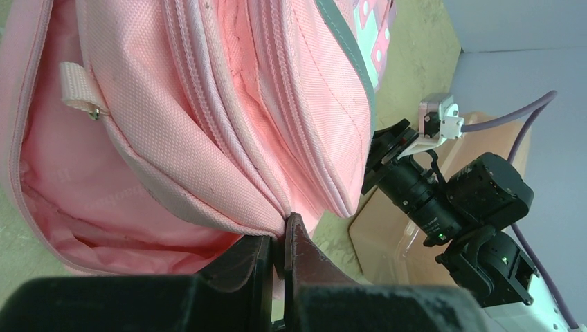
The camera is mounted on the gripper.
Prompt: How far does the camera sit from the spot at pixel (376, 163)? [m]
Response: 0.359 m

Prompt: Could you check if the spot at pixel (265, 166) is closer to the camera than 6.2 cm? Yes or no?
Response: No

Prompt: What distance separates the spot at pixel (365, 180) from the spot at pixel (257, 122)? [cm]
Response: 29.0 cm

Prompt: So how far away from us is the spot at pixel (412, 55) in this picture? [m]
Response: 0.619 m

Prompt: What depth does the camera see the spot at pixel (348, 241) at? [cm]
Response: 58.6 cm

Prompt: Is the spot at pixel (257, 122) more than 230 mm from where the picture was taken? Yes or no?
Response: No

